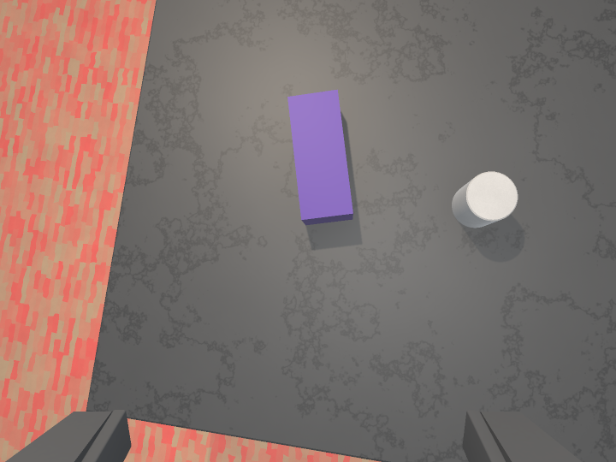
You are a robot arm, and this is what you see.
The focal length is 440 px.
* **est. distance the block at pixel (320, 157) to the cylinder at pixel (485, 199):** 0.122 m
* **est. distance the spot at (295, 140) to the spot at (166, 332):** 0.189 m
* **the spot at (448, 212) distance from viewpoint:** 0.355 m
